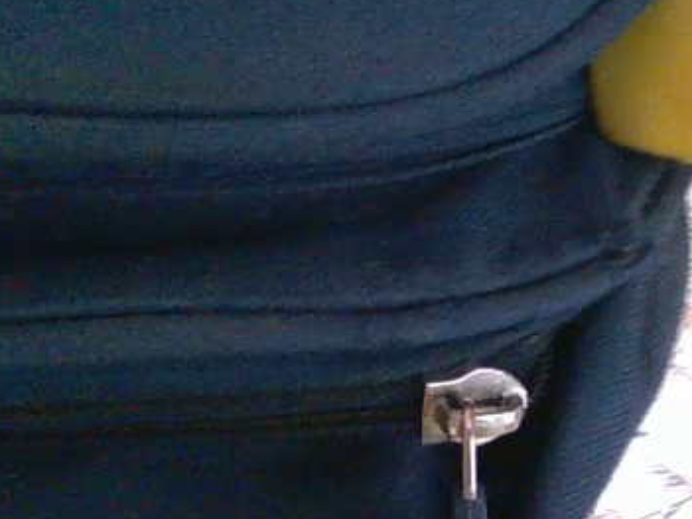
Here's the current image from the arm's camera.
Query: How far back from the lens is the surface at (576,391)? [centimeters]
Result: Its depth is about 12.0 cm.
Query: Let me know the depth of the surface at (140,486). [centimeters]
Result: I'd estimate 13.6 cm.
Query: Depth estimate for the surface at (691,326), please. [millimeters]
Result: 211 mm from the camera.
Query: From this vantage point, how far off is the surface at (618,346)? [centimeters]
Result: 12.2 cm or so.
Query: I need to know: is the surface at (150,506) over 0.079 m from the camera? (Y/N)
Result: Y
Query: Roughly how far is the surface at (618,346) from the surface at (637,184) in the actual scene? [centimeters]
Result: My estimate is 2.6 cm.
